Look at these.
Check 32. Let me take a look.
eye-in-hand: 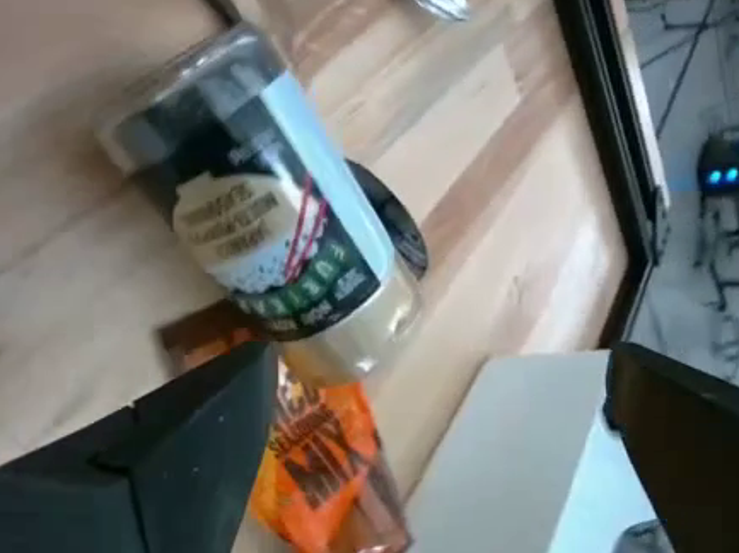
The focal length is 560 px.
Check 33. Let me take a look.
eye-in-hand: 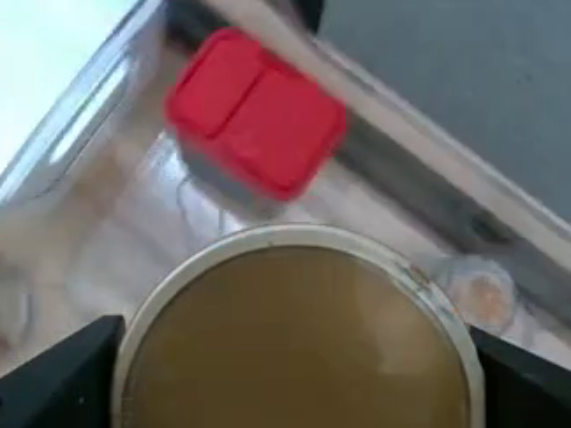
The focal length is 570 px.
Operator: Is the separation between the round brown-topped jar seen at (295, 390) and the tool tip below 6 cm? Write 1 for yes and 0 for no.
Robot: 1
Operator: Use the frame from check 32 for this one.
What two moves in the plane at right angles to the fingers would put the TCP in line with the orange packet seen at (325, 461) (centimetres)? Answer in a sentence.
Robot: I'd say 3.8 cm left and 8.9 cm down.
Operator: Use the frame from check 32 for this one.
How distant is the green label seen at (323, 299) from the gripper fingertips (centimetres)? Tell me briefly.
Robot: About 8.0 cm from the green label seen at (323, 299).
